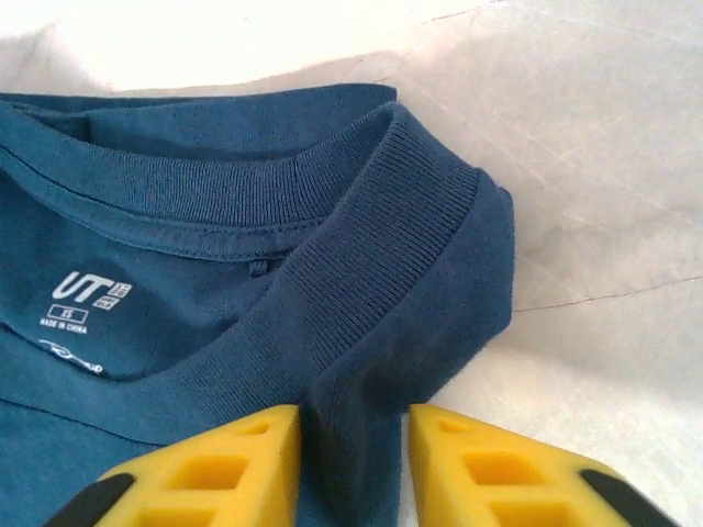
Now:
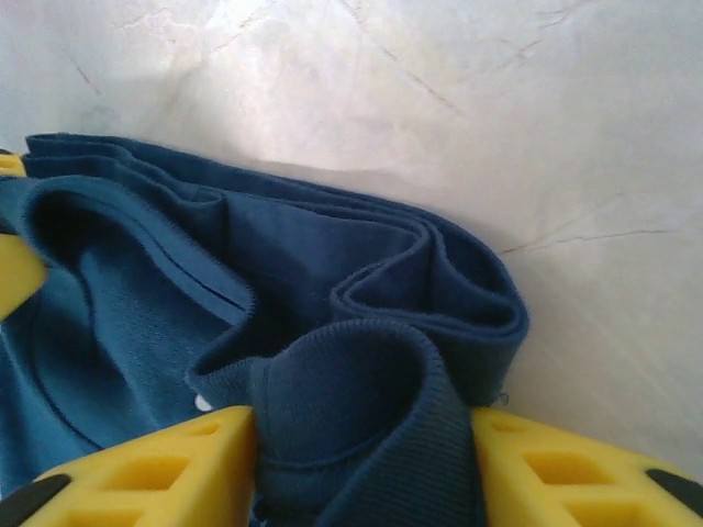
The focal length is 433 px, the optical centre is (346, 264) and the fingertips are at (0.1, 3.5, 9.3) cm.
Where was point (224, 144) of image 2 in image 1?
[83, 81]
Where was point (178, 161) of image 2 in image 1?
[39, 101]
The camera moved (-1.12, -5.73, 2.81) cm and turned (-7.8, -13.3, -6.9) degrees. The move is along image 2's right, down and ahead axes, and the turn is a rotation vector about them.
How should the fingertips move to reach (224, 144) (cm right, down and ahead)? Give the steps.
Same point in image 1: (83, 81)
Lens distortion: small
Without the rotation = (83, 81) rotated by (7.8, 13.3, 6.9) degrees = (218, 6)
Shift in y = 6 - 144 = -138 px
Pixels from centre = 6 - 264 = -258 px
Depth = (focal length * move down - pixels from centre * move ahead) / shift = (433 * (-5.73) - (-258) * 2.81) / (-138) = (-2481.09 - (-724.98)) / (-138) = -1756.11 / (-138) = 12.7 cm
Right of the camera = (x - centre x) * depth / focal length = (224 - 346) * 12.7 / 433 = -3.6 cm
Down from the camera = (y - centre y) * depth / focal length = (144 - 264) * 12.7 / 433 = -3.5 cm
Offset = (right, down, depth) - fingertips = (-3.6, -3.5, 12.7) - (0.1, 3.5, 9.3) = (-3.7, -7.0, 3.4) cm
Between the fingers? no
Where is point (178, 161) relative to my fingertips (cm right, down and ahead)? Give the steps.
Same point in image 1: (39, 101)
Lens distortion: small
Without the rotation = (39, 101) rotated by (7.8, 13.3, 6.9) degrees = (180, 26)
Shift in y = 26 - 161 = -135 px
Pixels from centre = 26 - 264 = -238 px
Depth = (focal length * move down - pixels from centre * move ahead) / shift = (433 * (-5.73) - (-238) * 2.81) / (-135) = (-2481.09 - (-668.78)) / (-135) = -1812.31 / (-135) = 13.4 cm
Right of the camera = (x - centre x) * depth / focal length = (178 - 346) * 13.4 / 433 = -5.2 cm
Down from the camera = (y - centre y) * depth / focal length = (161 - 264) * 13.4 / 433 = -3.2 cm
Offset = (right, down, depth) - fingertips = (-5.2, -3.2, 13.4) - (0.1, 3.5, 9.3) = (-5.3, -6.7, 4.1) cm
Between the fingers? no
